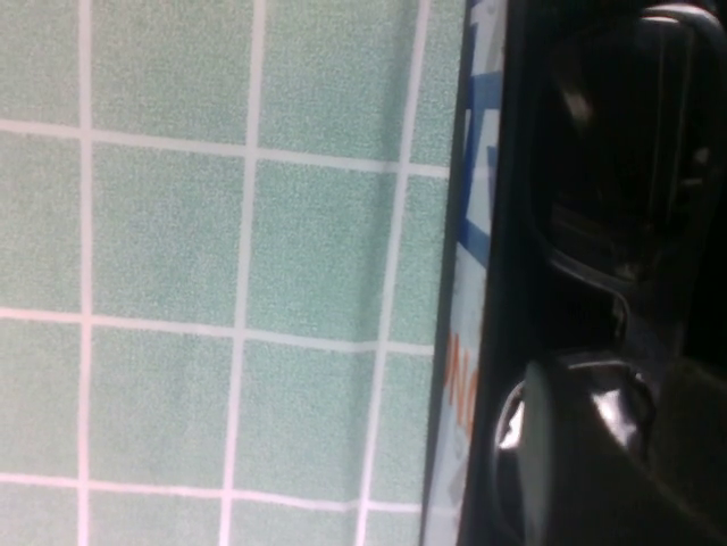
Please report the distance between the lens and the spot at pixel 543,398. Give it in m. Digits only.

0.098

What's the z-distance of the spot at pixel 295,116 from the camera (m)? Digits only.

0.171

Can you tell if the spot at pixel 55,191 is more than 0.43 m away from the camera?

No

